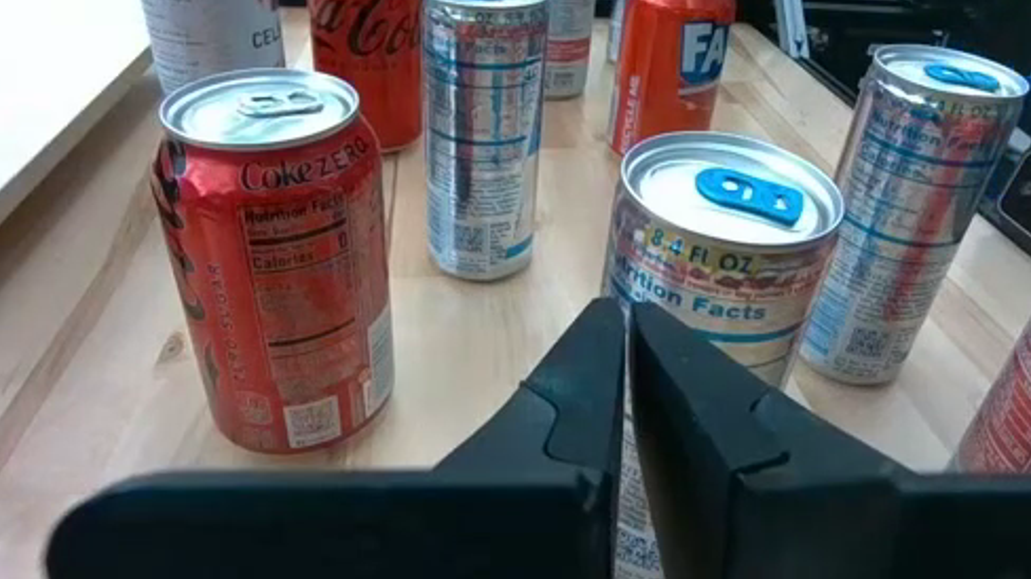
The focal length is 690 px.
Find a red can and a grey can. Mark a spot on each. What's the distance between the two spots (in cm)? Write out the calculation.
Red can: pixel (269, 193), depth ≈ 18.5 cm
Grey can: pixel (484, 9), depth ≈ 26.8 cm
Difference across the image ≈ 8.9 cm
Depth difference = 26.8 - 18.5 = 8.3 cm
Straight-line distance = √(difference across the image² + depth difference²) = √(8.9² + 8.3²) = 12.2 cm
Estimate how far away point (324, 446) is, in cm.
24.1
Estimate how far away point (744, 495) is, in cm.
5.7
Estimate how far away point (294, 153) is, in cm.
18.6
